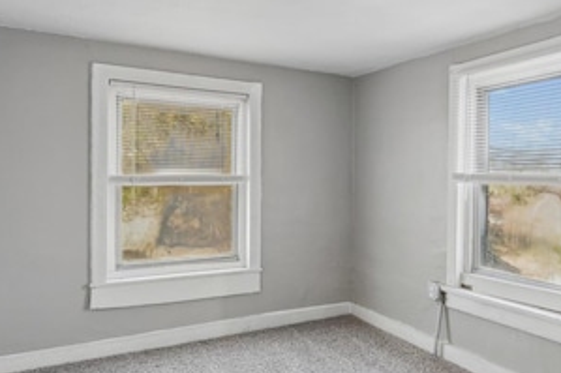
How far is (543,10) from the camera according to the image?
99.1 inches

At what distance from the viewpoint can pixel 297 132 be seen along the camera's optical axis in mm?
4213

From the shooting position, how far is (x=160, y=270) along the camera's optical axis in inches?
155

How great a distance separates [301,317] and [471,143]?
6.51 ft

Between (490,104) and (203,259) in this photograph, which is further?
(203,259)

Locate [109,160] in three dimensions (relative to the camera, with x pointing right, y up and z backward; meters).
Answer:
(-1.09, 0.18, -3.72)

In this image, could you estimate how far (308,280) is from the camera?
429cm

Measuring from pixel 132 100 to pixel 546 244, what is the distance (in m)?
2.84

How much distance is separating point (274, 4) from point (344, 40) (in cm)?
73

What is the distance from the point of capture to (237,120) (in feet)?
13.5

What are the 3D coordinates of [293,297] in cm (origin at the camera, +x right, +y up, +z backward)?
(14, -89, -424)

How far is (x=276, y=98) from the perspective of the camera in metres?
4.13

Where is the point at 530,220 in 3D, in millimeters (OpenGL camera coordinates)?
(1472, -198, -2872)

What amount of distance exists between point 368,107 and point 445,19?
1.45 meters

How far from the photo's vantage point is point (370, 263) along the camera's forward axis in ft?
13.7

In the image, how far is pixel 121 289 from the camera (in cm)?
369

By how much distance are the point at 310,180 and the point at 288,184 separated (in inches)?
7.8

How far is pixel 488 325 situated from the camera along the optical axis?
2997 millimetres

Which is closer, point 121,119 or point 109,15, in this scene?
point 109,15

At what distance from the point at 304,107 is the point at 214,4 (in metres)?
1.57

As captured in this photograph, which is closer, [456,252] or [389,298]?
[456,252]
